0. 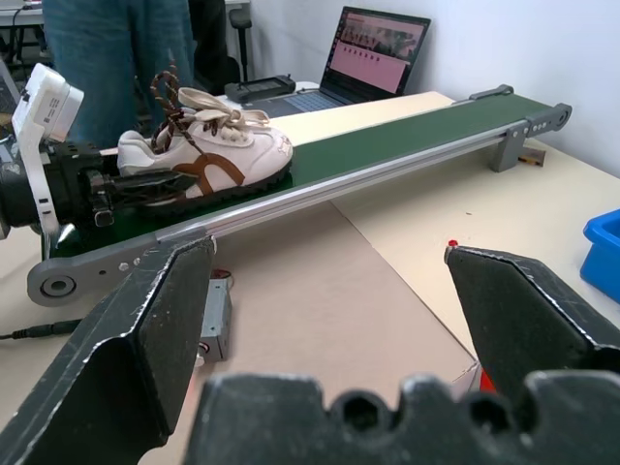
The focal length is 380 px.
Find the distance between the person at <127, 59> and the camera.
0.852 meters
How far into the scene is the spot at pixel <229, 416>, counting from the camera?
0.045 meters
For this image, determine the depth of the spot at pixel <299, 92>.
1.069 meters
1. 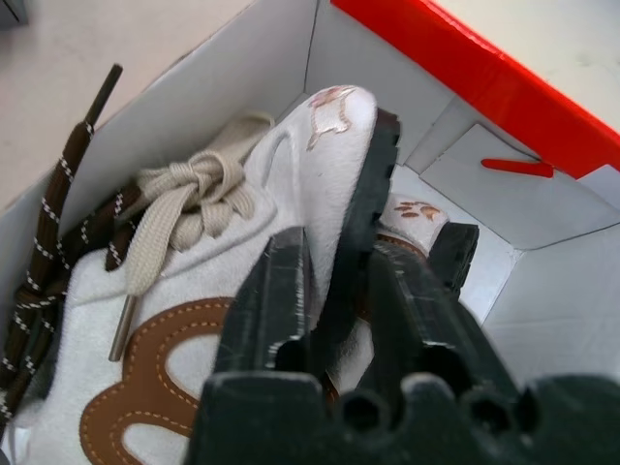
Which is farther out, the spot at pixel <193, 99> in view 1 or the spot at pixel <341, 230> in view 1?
the spot at pixel <193, 99> in view 1
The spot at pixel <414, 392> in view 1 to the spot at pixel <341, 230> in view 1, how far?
0.048 meters
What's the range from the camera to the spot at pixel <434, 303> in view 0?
0.346 meters
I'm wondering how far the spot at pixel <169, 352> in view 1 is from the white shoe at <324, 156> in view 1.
0.069 meters
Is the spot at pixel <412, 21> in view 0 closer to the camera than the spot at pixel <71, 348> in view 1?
nope
